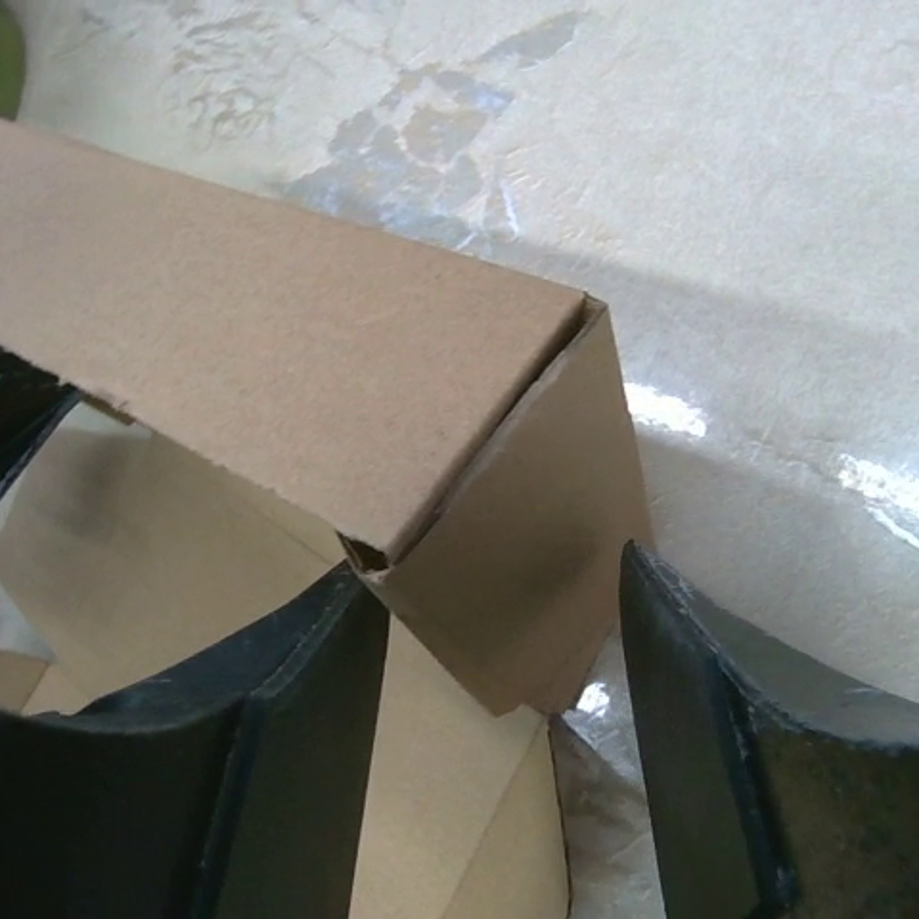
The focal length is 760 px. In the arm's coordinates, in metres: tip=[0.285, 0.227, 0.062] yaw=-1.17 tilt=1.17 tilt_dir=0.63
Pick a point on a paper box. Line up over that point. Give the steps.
Paper box: at (422, 397)
Where the gripper would land: (504, 561)
Gap right in the picture ≈ 0.011 m, ignoring height (the point only appears left of the landing spot because of the viewpoint)
Gap up in the picture ≈ 0.019 m
Picture right, in the arm's axes = (cos(yaw), sin(yaw)) = (cos(-1.17), sin(-1.17)) = (0.390, -0.921)
Picture up, in the arm's axes = (-sin(yaw), cos(yaw)) = (0.921, 0.390)
Move = gap right × picture right + gap up × picture up = 0.011 × (0.390, -0.921) + 0.019 × (0.921, 0.390) = (0.022, -0.003) m
New position = tip + move = (0.285, 0.227) + (0.022, -0.003) = (0.307, 0.224) m
Length of the move = √(0.022² + (-0.003)²) = 0.022 m
Lined up before the move (within 0.02 m)? 0.022 ≥ 0.02, so no
